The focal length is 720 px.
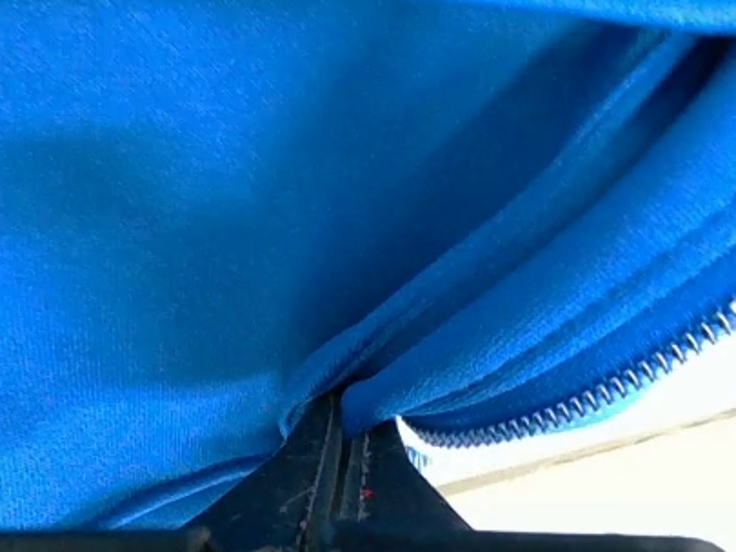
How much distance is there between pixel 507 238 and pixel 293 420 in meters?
0.05

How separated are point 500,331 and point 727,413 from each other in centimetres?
21.4

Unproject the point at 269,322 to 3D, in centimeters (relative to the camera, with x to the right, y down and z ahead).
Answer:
(-1.8, 0.8, 12.9)

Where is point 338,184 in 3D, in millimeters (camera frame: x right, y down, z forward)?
(-5, -15, 117)

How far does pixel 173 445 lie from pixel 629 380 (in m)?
0.09

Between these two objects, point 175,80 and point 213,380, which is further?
point 213,380

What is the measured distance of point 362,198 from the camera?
0.12m

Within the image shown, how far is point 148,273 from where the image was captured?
0.12m

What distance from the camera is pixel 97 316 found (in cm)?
11.7

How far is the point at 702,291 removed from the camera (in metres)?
0.11

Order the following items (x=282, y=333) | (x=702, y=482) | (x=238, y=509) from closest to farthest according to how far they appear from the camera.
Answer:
(x=238, y=509) → (x=282, y=333) → (x=702, y=482)

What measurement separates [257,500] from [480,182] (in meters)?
0.07

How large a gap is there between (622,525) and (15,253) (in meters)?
0.30

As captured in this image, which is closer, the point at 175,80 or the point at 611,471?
the point at 175,80

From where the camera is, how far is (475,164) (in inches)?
4.74

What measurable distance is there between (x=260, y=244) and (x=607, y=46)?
0.06 meters

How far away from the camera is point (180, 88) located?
0.10m

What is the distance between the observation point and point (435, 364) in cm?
11.9

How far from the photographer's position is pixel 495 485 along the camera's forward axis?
0.24 meters

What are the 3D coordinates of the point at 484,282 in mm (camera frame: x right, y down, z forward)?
(21, 1, 125)

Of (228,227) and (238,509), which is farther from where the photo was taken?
(228,227)

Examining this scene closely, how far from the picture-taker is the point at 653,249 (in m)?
0.11

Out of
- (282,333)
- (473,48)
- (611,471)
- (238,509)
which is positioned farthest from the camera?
(611,471)
